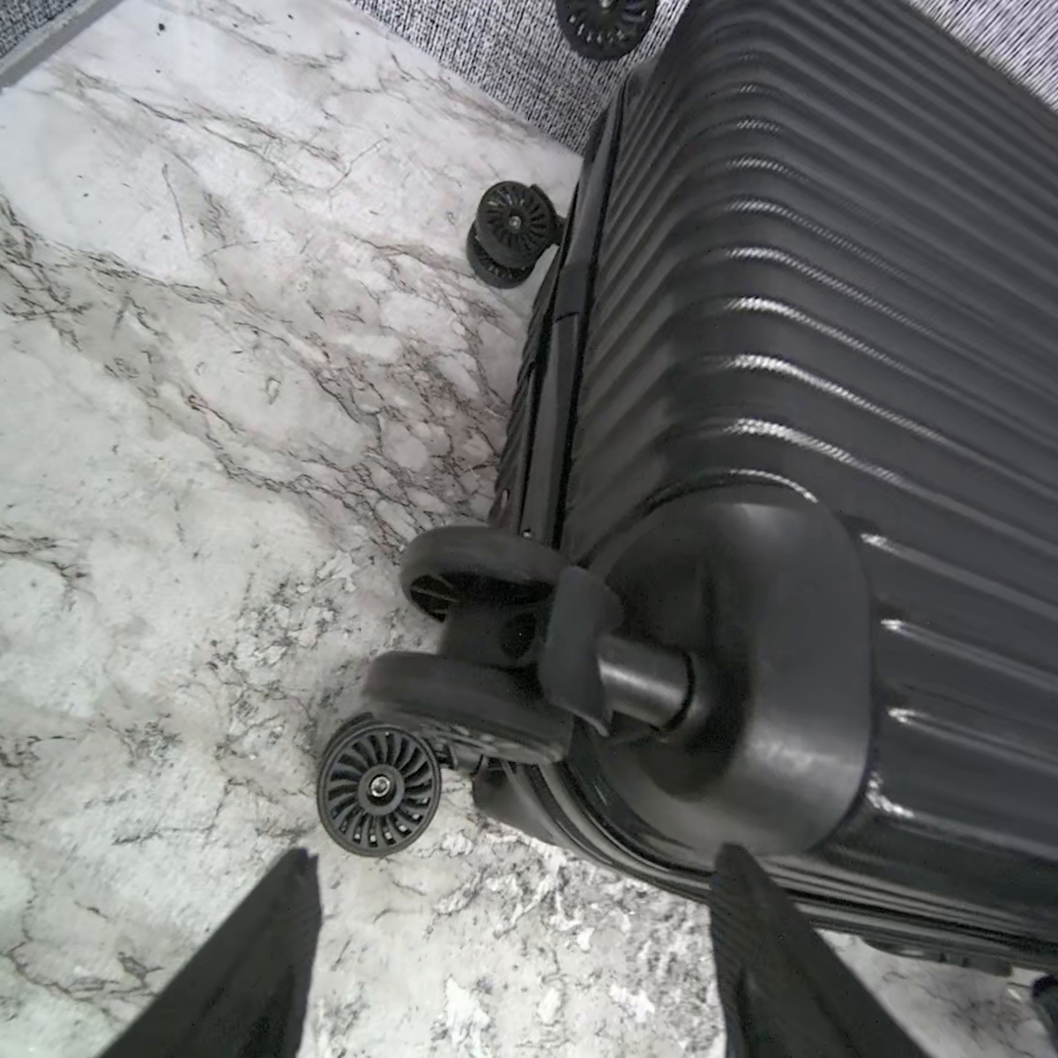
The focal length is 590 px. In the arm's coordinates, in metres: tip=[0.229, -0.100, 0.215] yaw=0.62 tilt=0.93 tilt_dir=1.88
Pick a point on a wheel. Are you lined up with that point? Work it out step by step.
Wheel: at (376, 780)
Spot straight below the gripper: (334, 831)
Offset right in the picture: about 0.015 m
Offset up in the picture: about 0.019 m
Picture right, in the arm's axes = (cos(yaw), sin(yaw)) = (cos(0.62), sin(0.62)) = (0.814, 0.581)
Picture up, in the arm's axes = (-sin(yaw), cos(yaw)) = (-0.581, 0.814)
Move = offset right * picture right + offset up * picture up = 0.015 * (0.814, 0.581) + 0.019 * (-0.581, 0.814) = (0.001, 0.024) m
Goal = tip + move = (0.229, -0.100) + (0.001, 0.024) = (0.230, -0.076) m
Distance to move = sqrt(0.001^2 + 0.024^2) = 0.024 m
Lined up (within 0.02 m)? 0.024 >= 0.02, so no
